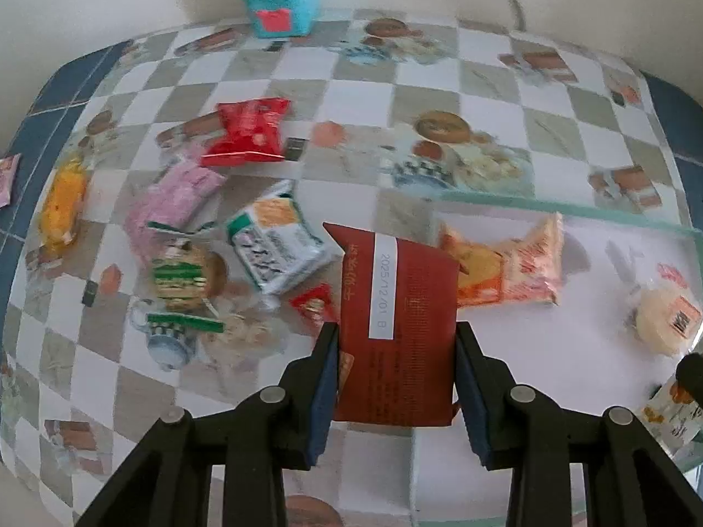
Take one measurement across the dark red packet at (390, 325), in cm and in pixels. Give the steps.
Physical size ≈ 3.9 cm
Endpoints: (339, 324), (455, 328)
Size in the image = √((455 - 339)² + (328 - 324)²) = 116 px
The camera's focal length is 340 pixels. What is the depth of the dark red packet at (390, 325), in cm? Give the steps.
Depth = focal length · physical size / size in the image = 340 · 3.9 / 116 = 11.4 cm
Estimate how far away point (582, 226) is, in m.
0.257
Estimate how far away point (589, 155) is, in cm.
29.1
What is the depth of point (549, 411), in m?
0.068
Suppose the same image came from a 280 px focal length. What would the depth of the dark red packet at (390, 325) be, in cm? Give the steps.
Depth = focal length · physical size / size in the image = 280 · 3.9 / 116 = 9.4 cm
